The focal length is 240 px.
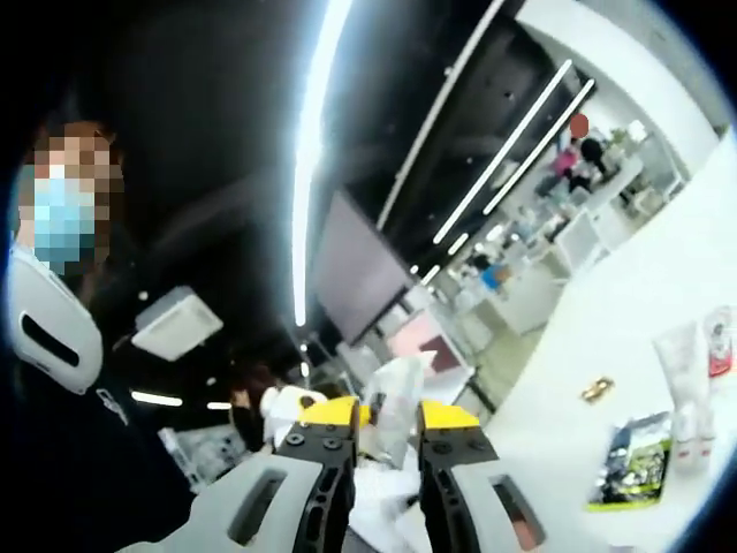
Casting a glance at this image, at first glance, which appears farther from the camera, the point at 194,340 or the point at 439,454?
the point at 194,340

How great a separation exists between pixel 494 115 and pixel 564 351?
414.9 cm

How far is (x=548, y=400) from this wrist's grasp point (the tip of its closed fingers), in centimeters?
52.3

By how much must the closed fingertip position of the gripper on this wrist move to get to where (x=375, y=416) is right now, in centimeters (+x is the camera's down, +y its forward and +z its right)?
(2.0, 0.2, -1.6)

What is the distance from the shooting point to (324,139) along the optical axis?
6.930ft

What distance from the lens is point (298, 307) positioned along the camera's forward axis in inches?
157.13

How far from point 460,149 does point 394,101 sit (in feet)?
5.38

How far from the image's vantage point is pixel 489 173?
14.480 ft

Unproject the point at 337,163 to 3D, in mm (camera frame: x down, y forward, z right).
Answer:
(-1424, 2481, -517)

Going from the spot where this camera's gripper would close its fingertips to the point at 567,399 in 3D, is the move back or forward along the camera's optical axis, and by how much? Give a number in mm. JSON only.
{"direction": "forward", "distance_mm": 248}

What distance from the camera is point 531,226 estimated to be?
4.35 metres

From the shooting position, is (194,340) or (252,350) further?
(252,350)

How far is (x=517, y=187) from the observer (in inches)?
183.64

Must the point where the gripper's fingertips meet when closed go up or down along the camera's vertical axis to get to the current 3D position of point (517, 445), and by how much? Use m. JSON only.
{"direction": "down", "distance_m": 0.276}

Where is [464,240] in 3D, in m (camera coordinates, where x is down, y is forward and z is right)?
(-1.099, 5.276, 1.837)

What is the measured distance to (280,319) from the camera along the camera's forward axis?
409.5 cm

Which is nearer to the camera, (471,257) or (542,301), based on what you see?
(542,301)

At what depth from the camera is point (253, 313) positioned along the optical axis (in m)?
3.48

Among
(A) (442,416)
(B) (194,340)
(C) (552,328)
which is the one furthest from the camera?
(B) (194,340)

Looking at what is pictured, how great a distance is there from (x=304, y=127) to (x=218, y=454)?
6090mm

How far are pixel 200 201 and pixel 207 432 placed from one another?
522.0cm

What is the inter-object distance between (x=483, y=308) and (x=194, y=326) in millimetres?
3892

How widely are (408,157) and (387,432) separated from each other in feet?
10.88

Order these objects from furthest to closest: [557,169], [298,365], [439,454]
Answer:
1. [298,365]
2. [557,169]
3. [439,454]

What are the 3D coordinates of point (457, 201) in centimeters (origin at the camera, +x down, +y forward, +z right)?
(-184.8, 477.1, 156.1)

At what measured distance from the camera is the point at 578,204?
9.289 feet

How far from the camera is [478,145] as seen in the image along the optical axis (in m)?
3.55
